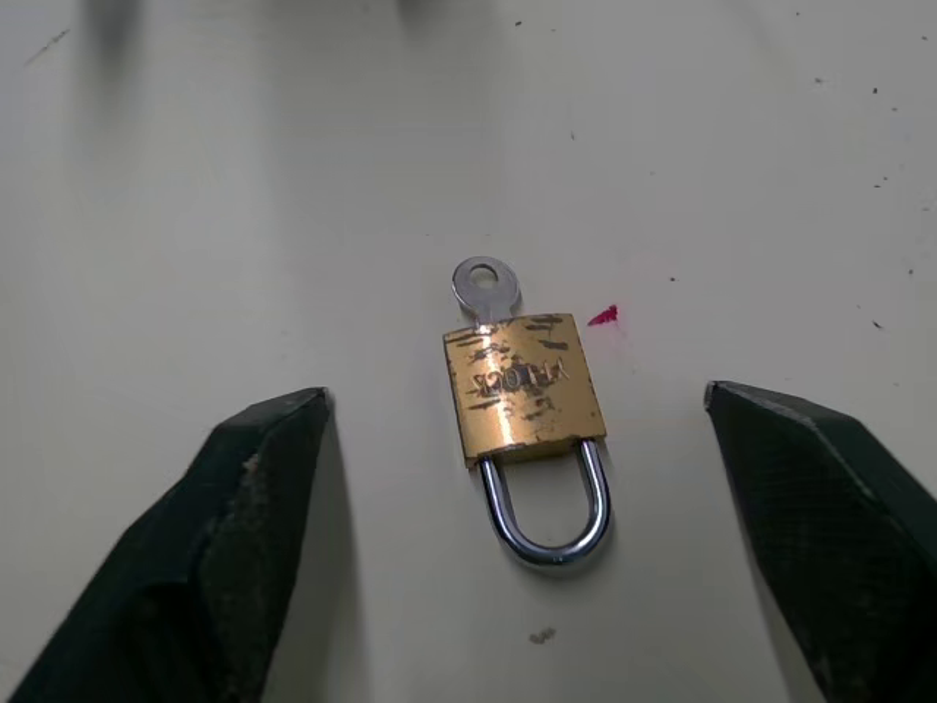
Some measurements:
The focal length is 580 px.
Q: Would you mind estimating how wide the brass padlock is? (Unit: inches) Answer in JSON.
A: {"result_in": 0.9}
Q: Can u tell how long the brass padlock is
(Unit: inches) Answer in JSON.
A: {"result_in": 2.2}
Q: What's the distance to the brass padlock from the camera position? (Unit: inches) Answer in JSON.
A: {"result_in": 3.9}
